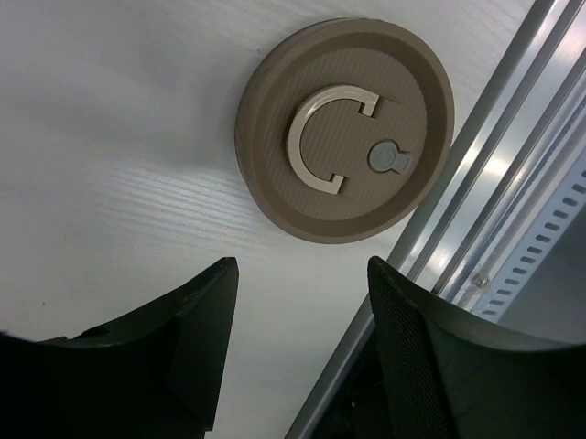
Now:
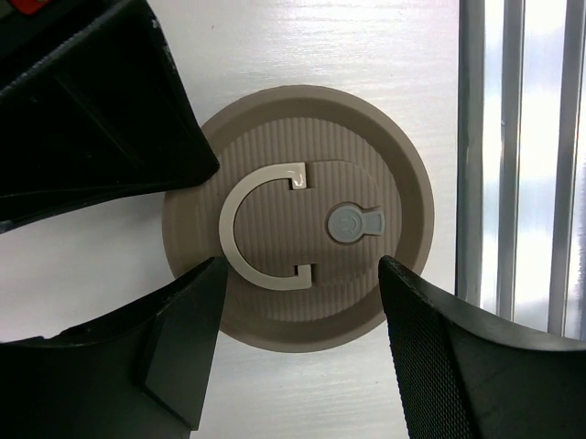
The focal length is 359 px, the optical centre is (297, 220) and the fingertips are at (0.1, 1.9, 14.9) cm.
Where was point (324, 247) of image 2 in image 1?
[360, 167]
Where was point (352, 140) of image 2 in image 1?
[417, 94]
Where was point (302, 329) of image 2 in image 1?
[312, 223]
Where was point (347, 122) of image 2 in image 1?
[422, 78]
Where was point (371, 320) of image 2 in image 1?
[361, 233]
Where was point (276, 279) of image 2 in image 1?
[315, 179]
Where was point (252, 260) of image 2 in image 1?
[306, 156]
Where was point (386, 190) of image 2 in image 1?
[420, 142]
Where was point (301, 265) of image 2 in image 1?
[338, 175]
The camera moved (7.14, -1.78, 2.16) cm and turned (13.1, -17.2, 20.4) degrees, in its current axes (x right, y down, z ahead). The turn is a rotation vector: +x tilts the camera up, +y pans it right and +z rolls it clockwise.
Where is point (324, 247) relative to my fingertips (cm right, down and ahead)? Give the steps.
Match in image 1: (360, 167)
Lens distortion: small
With the camera's turn undone = (360, 167) rotated by (-13.1, 17.2, -20.4) degrees = (467, 207)
Disparity in x = 467 - 324 = 143 px
Pixels from centre = 467 - 297 = 170 px
Depth = (focal length * move right - pixels from centre * move ahead) / disparity = (359 * 7.14 - 170 * 2.16) / 143 = (2563.26 - 367.2) / 143 = 2196.06 / 143 = 15.4 cm
Right of the camera = (x - centre x) * depth / focal length = (324 - 297) * 15.4 / 359 = 1.2 cm
Down from the camera = (y - centre y) * depth / focal length = (247 - 220) * 15.4 / 359 = 1.2 cm
Offset = (right, down, depth) - fingertips = (1.2, 1.2, 15.4) - (0.1, 1.9, 14.9) = (1.1, -0.7, 0.5) cm
Would closing now pinch that exact spot? maybe
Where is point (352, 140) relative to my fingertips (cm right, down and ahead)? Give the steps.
Match in image 1: (417, 94)
Lens distortion: small
With the camera's turn undone = (417, 94) rotated by (-13.1, 17.2, -20.4) degrees = (494, 114)
Disparity in x = 494 - 352 = 142 px
Pixels from centre = 494 - 297 = 197 px
Depth = (focal length * move right - pixels from centre * move ahead) / disparity = (359 * 7.14 - 197 * 2.16) / 142 = (2563.26 - 425.52) / 142 = 2137.74 / 142 = 15.1 cm
Right of the camera = (x - centre x) * depth / focal length = (352 - 297) * 15.1 / 359 = 2.3 cm
Down from the camera = (y - centre y) * depth / focal length = (140 - 220) * 15.1 / 359 = -3.4 cm
Offset = (right, down, depth) - fingertips = (2.3, -3.4, 15.1) - (0.1, 1.9, 14.9) = (2.2, -5.3, 0.2) cm
Would closing now pinch that exact spot? no
